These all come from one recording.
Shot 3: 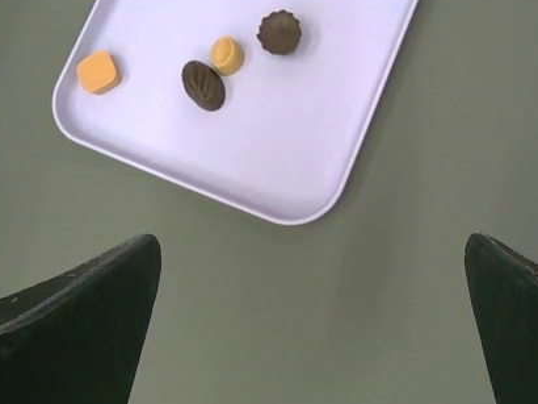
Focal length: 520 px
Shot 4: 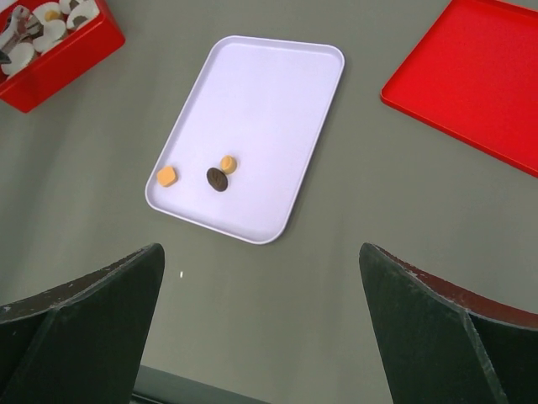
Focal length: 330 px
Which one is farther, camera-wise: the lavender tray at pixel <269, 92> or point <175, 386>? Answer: The lavender tray at pixel <269, 92>
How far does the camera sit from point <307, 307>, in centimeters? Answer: 38.1 centimetres
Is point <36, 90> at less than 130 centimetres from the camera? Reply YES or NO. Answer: YES
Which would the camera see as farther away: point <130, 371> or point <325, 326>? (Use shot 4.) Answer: Point <325, 326>
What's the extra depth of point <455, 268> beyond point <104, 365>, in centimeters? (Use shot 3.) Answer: 18.4 centimetres
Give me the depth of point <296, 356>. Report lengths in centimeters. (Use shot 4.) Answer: 36.8 centimetres
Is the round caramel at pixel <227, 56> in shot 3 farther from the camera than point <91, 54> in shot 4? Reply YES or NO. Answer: NO
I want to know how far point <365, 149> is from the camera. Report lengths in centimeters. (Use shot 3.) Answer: 32.6 centimetres
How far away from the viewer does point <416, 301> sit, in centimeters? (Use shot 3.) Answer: 30.4 centimetres
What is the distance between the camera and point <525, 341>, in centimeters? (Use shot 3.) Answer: 10.3 centimetres
